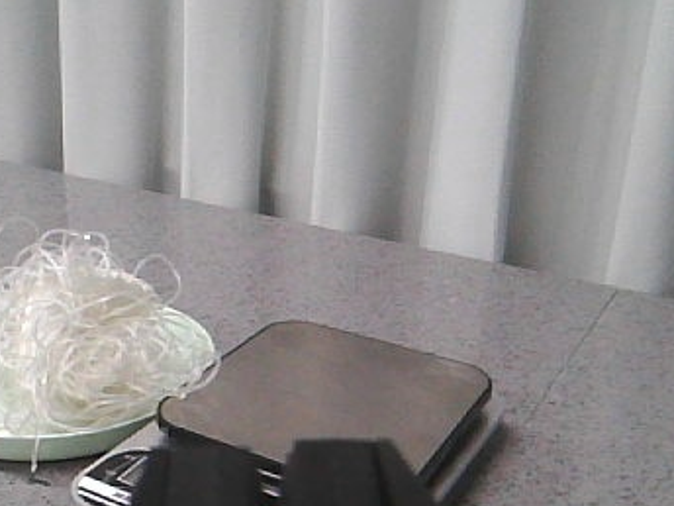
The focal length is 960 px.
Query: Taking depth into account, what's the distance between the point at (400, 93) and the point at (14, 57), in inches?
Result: about 17 inches
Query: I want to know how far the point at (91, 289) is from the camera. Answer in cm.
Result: about 53 centimeters
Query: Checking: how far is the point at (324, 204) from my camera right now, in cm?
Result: about 87 centimeters
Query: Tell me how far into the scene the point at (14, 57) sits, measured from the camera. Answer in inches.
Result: about 39 inches
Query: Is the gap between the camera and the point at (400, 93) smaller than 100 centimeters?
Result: yes
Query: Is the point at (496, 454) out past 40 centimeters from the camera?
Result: yes
